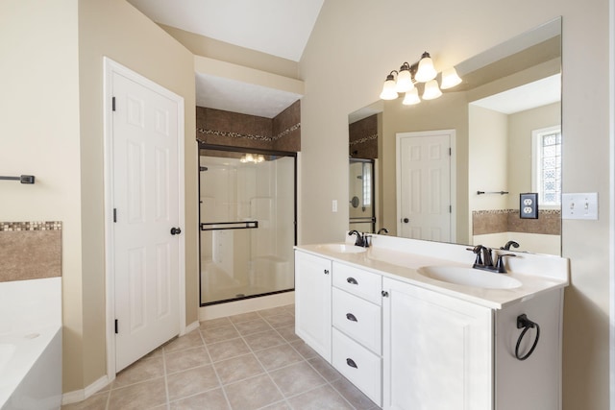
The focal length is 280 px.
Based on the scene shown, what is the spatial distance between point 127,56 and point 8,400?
1.99m

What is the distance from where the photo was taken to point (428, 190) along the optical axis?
6.14 ft

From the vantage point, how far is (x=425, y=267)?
1560mm

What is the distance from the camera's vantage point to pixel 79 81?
1.69m

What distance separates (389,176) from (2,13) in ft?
8.25

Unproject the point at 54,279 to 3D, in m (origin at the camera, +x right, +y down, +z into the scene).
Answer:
(-1.48, 0.44, 1.66)

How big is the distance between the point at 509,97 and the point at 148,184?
2.39 meters

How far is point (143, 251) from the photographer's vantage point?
6.98 ft

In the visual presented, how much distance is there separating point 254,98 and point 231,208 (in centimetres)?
134

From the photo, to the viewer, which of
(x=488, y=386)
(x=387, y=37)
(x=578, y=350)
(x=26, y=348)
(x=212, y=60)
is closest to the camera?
(x=488, y=386)

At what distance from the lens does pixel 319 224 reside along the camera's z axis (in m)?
3.01

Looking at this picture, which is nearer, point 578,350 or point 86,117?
point 578,350

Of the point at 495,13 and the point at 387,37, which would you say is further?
the point at 387,37

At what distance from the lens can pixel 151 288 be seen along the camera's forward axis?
221 centimetres

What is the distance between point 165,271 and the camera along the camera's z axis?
7.70ft

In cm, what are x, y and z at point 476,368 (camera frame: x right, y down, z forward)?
(63, 61, 107)

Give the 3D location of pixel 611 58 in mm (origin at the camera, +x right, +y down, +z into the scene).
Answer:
(1186, -573, 1109)

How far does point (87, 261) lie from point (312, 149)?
2.19 meters

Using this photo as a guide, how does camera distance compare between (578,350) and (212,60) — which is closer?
(578,350)

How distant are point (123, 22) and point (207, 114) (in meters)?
1.70

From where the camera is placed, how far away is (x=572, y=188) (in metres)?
1.22

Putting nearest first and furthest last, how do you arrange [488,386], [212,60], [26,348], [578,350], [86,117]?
[488,386] → [578,350] → [26,348] → [86,117] → [212,60]

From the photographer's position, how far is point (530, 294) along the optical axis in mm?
1084
